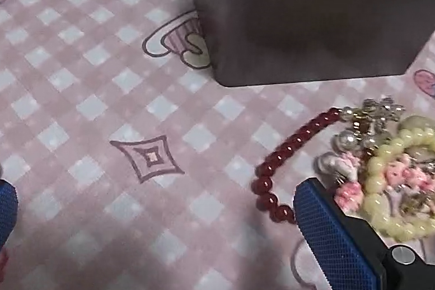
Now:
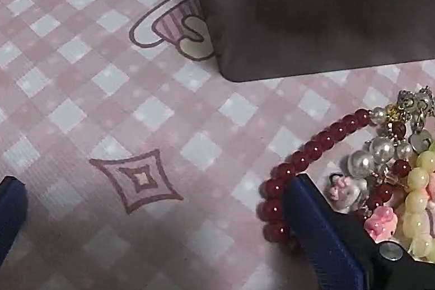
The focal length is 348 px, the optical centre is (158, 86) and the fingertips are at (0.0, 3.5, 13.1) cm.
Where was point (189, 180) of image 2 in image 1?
[189, 159]
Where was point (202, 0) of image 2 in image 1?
[202, 21]
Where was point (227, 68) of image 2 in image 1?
[220, 76]
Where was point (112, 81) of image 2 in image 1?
[129, 82]
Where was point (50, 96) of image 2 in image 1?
[77, 92]
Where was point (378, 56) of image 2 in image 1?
[348, 71]
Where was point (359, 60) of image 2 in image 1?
[331, 73]
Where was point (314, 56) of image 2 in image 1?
[294, 68]
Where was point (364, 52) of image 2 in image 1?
[336, 67]
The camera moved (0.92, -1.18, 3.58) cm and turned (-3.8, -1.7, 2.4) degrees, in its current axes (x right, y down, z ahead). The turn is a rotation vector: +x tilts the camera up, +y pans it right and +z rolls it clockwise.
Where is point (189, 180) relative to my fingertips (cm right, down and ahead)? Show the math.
In image 1: (189, 159)
Lens distortion: small
With the camera's turn undone = (189, 159) rotated by (3.8, 1.7, -2.4) degrees = (202, 134)
Shift in y = 134 - 180 = -46 px
Pixels from centre = 134 - 86 = 48 px
Depth = (focal length * move down - pixels from centre * move ahead) / shift = (348 * (-1.18) - 48 * 3.58) / (-46) = (-410.64 - 171.84) / (-46) = -582.48 / (-46) = 12.7 cm
Right of the camera ~ 1.1 cm
Down from the camera ~ 3.6 cm
Offset = (right, down, depth) - fingertips = (1.1, 3.6, 12.7) - (0.0, 3.5, 13.1) = (1.1, 0.1, -0.4) cm
Between the fingers? yes
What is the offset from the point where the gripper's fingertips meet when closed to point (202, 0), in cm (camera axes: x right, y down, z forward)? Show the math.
In image 1: (202, 21)
Lens distortion: small
With the camera's turn undone = (202, 21) rotated by (3.8, 1.7, -2.4) degrees = (210, -6)
Shift in x = 210 - 202 = 8 px, too small to triangulate
Depth by eye ~ 16.4 cm
Right of the camera = (x - centre x) * depth / focal length = (202 - 158) * 16.4 / 348 = 2.1 cm
Down from the camera = (y - centre y) * depth / focal length = (0 - 86) * 16.4 / 348 = -4.1 cm
Offset = (right, down, depth) - fingertips = (2.1, -4.1, 16.4) - (0.0, 3.5, 13.1) = (2.1, -7.6, 3.3) cm
Between the fingers? no
